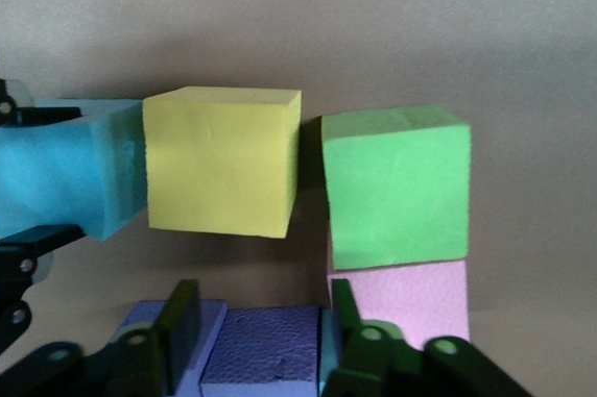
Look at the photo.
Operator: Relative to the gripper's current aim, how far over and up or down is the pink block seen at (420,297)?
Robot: right 6.8 cm; down 0.7 cm
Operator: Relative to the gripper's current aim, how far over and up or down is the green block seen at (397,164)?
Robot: right 5.4 cm; up 5.4 cm
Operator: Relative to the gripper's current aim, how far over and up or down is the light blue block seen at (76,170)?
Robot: left 8.7 cm; up 4.8 cm
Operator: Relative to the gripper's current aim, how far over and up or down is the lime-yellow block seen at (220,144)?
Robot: left 1.9 cm; up 6.1 cm
